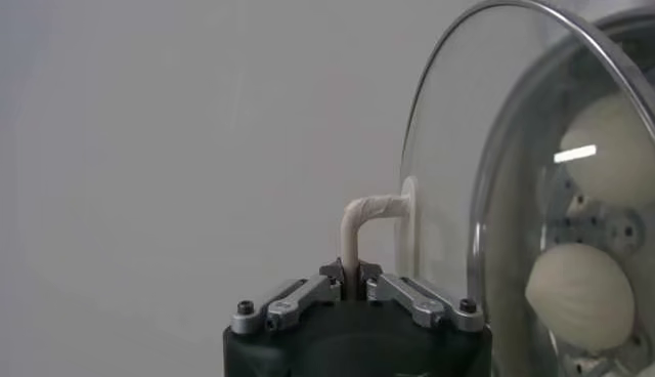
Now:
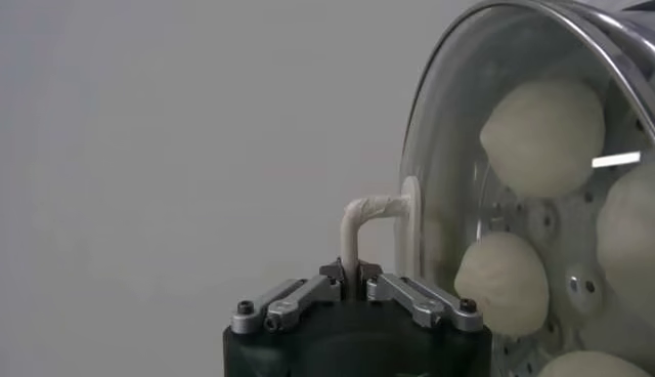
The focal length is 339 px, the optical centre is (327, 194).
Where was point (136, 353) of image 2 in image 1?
[191, 352]
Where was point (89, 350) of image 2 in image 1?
[148, 345]
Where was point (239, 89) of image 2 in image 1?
[299, 107]
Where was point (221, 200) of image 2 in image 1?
[278, 209]
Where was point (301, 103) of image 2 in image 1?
[356, 122]
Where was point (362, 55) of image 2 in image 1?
[416, 79]
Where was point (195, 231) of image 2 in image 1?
[253, 237]
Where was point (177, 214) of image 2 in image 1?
[237, 220]
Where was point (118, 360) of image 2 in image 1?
[173, 357]
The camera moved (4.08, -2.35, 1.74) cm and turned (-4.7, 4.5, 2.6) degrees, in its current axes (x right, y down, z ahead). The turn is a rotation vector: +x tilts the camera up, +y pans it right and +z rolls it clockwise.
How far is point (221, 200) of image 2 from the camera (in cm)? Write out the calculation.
In image 1: (278, 209)
Lens distortion: small
With the camera's turn undone = (278, 209) rotated by (4.7, -4.5, -2.6) degrees = (251, 184)
Disparity in x = 251 − 221 = 30 px
Pixels from centre = 251 − 327 = -76 px
Depth = (focal length × move right − pixels from centre × move ahead) ÷ disparity = (339 × 4.08 − (-76) × 1.74) ÷ 30 = (1383.12 − (-132.24)) ÷ 30 = 1515.36 ÷ 30 = 50.5 cm
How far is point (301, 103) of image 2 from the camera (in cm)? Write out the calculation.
In image 1: (356, 122)
Lens distortion: small
With the camera's turn undone = (356, 122) rotated by (4.7, -4.5, -2.6) degrees = (326, 92)
Disparity in x = 326 − 301 = 25 px
Pixels from centre = 326 − 327 = -1 px
Depth = (focal length × move right − pixels from centre × move ahead) ÷ disparity = (339 × 4.08 − (-1) × 1.74) ÷ 25 = (1383.12 − (-1.74)) ÷ 25 = 1384.86 ÷ 25 = 55.4 cm
